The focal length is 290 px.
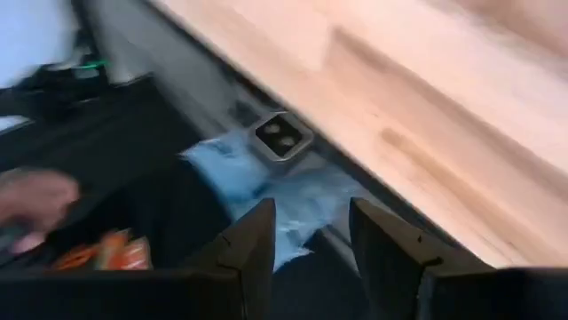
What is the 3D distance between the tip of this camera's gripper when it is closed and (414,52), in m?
0.123

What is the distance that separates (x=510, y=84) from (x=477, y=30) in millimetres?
33

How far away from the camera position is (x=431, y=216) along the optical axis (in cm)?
23.0

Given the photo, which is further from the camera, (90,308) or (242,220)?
(242,220)

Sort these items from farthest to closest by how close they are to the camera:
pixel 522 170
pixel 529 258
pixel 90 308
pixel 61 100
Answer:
pixel 61 100, pixel 529 258, pixel 522 170, pixel 90 308

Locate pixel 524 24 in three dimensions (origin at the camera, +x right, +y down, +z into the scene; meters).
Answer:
(0.111, -0.064, 0.134)

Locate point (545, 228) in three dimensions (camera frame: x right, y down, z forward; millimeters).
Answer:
(160, 43, 177)

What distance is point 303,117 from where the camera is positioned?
0.871 ft

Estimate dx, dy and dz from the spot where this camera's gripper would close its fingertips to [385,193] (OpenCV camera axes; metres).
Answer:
(0.073, 0.011, 0.141)

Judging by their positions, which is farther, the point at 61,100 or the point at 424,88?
the point at 61,100

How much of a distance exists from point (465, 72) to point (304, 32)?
114mm

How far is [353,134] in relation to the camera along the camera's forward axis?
0.239 m

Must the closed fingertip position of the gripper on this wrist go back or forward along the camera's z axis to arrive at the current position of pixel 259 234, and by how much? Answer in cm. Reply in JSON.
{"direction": "back", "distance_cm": 3.6}

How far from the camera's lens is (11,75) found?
0.497 metres

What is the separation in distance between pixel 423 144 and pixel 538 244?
96 millimetres

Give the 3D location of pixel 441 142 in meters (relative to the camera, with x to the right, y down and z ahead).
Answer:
(0.102, -0.011, 0.192)

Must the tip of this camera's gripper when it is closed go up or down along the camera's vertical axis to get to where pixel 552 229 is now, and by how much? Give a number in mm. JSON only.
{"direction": "down", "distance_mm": 25}

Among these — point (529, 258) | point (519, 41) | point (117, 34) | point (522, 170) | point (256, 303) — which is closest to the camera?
point (256, 303)

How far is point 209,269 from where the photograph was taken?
55 millimetres

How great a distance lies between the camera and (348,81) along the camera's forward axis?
21.5 centimetres

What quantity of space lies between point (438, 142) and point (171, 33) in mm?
313

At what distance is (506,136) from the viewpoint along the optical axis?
16.4cm

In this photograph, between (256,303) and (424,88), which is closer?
(256,303)

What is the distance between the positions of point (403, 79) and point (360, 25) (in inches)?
1.76

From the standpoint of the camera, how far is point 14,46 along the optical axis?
49.5 centimetres

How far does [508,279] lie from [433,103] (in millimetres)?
165

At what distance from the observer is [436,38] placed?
0.530 feet
